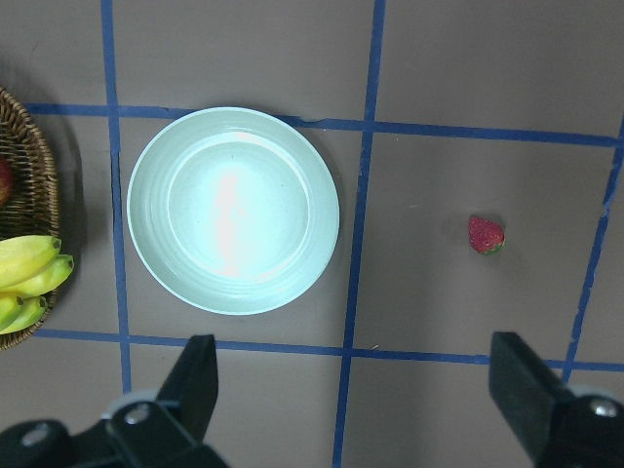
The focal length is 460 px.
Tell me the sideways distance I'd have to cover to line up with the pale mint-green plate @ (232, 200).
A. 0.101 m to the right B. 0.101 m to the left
B.
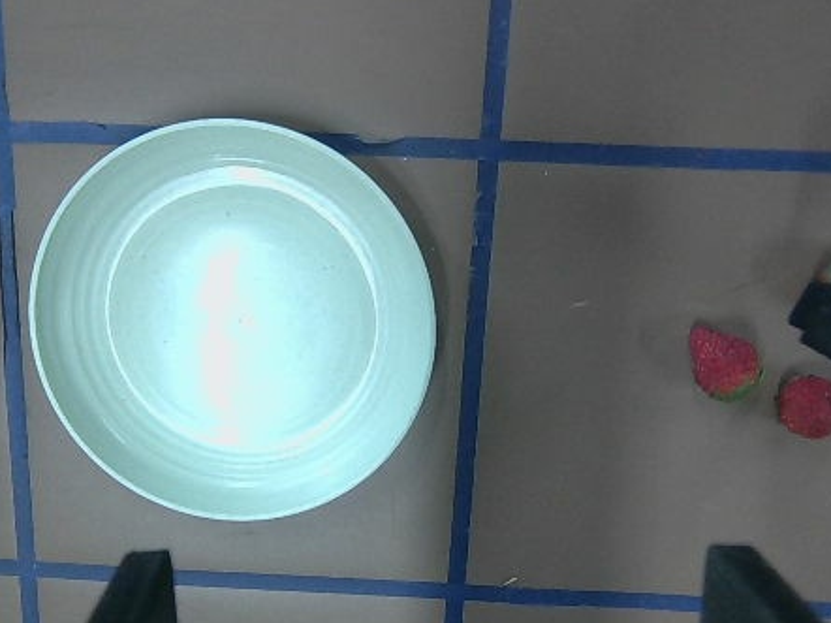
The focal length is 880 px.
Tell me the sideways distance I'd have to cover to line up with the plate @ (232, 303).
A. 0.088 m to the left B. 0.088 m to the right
A.
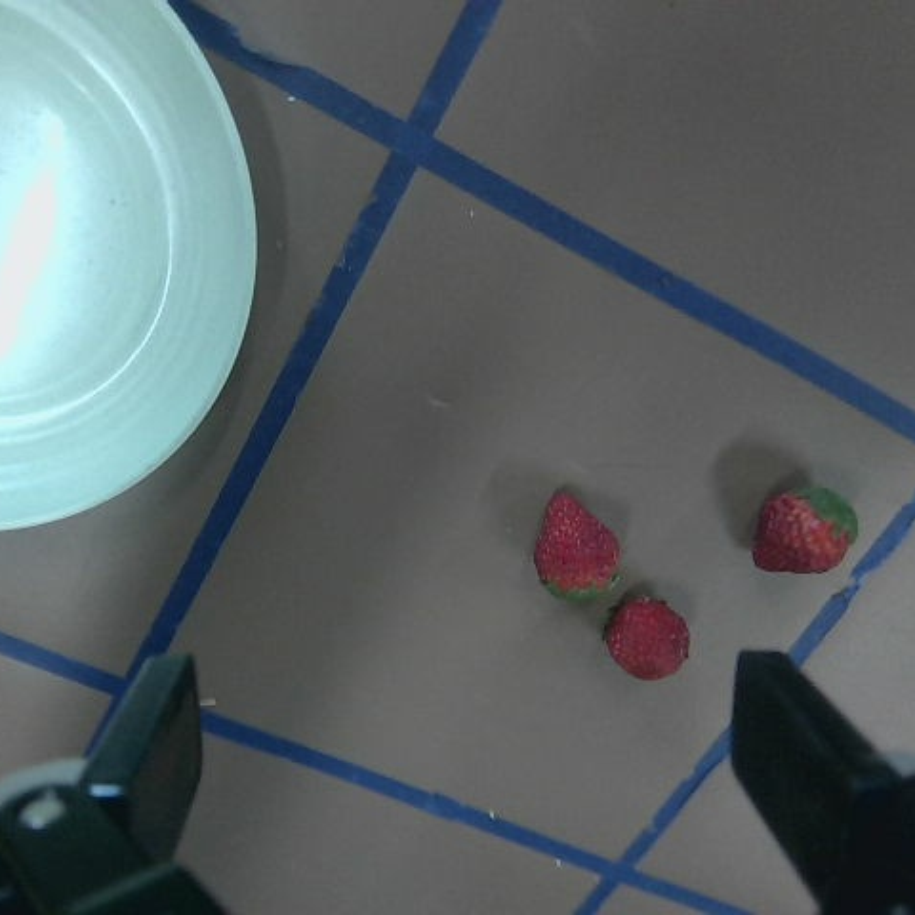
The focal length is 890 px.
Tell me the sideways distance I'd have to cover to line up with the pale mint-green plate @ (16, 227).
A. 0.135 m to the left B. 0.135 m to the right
A.
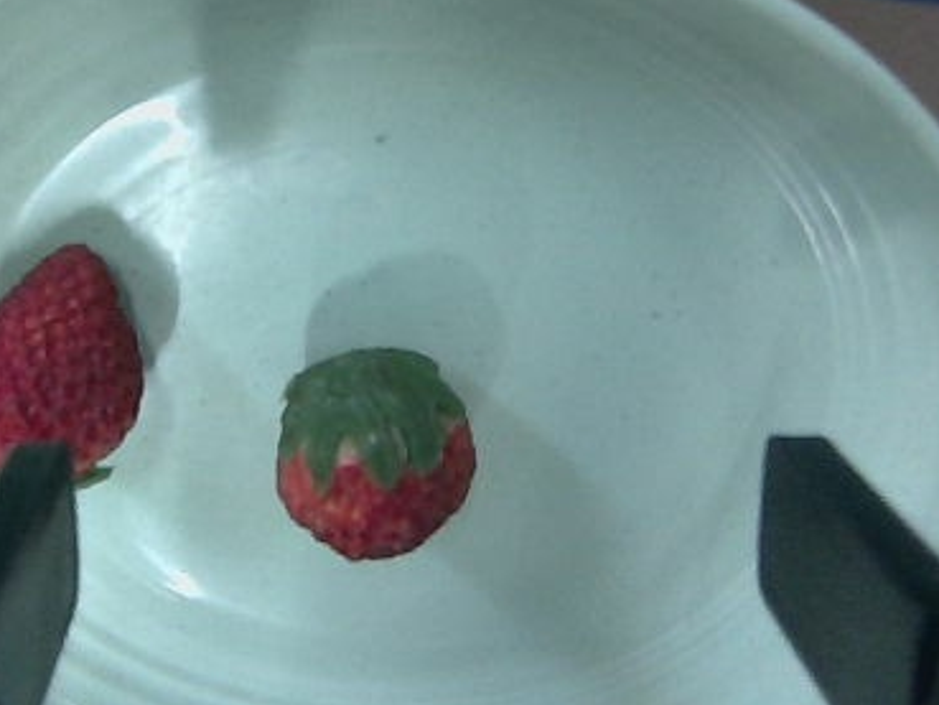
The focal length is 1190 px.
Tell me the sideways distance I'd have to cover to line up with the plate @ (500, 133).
0.012 m to the right
